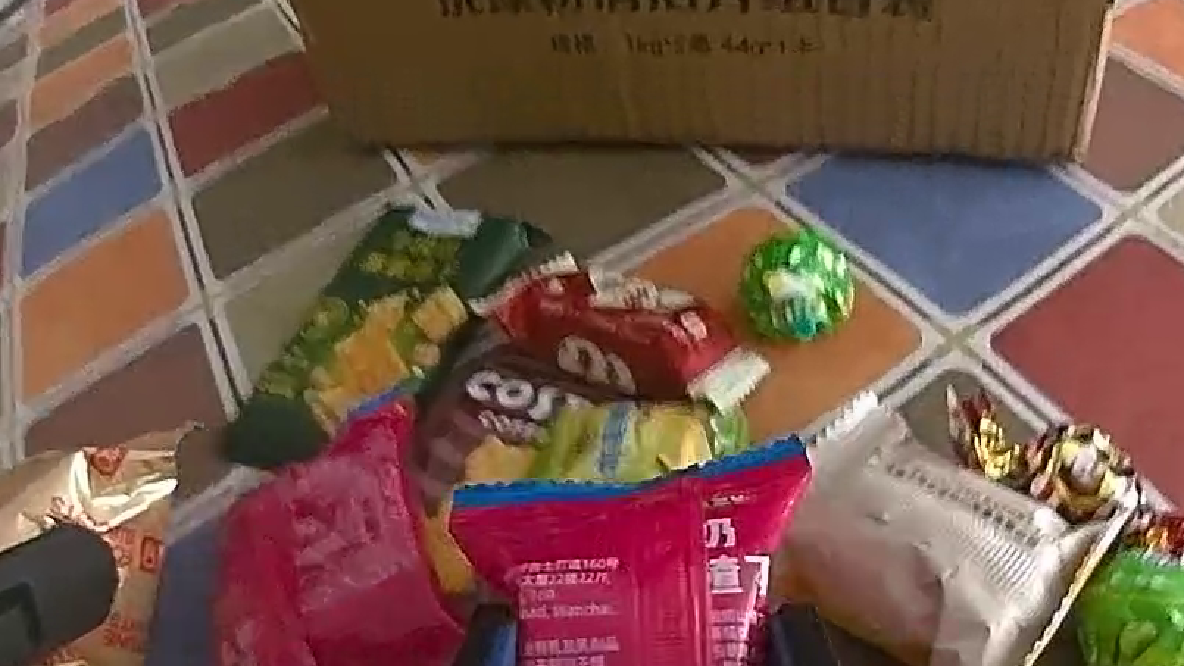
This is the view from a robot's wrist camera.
(1) Exceeds 0.01m in width: the green lollipop at [796, 291]?
Solution: Yes
(2) Find the real distance, not the image one, between the green packet at [389, 310] and the green lollipop at [796, 291]. [metres]
Solution: About 0.098m
